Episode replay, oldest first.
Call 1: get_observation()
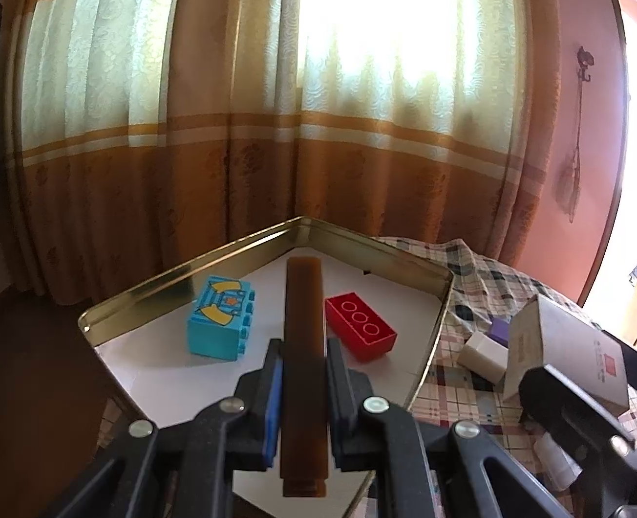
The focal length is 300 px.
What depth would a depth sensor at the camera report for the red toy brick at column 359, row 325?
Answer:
About 235 mm.
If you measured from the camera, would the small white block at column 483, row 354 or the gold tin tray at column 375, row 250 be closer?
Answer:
The small white block is nearer.
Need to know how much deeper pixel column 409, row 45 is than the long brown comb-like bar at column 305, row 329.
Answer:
435 mm more distance.
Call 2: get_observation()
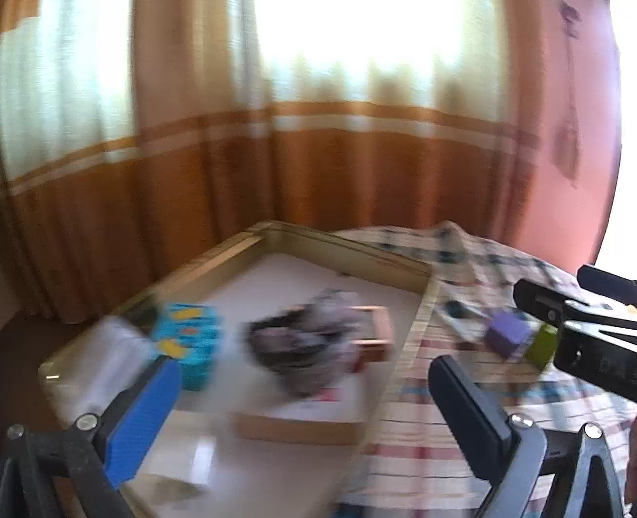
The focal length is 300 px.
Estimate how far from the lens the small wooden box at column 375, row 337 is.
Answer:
Its depth is about 191 mm.
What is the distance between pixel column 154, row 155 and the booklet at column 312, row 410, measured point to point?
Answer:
roughly 619 mm
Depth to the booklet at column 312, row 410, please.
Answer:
Roughly 156 mm from the viewpoint.
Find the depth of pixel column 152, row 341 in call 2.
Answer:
183 mm.
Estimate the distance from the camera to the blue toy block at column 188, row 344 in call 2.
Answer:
188 mm, roughly.
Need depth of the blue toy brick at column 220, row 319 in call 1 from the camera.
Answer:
Roughly 197 mm from the viewpoint.
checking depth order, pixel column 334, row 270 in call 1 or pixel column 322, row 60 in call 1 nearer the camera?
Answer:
Pixel column 334, row 270 in call 1 is nearer.
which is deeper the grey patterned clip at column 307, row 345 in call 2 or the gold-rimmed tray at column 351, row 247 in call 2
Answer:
My answer is the gold-rimmed tray.
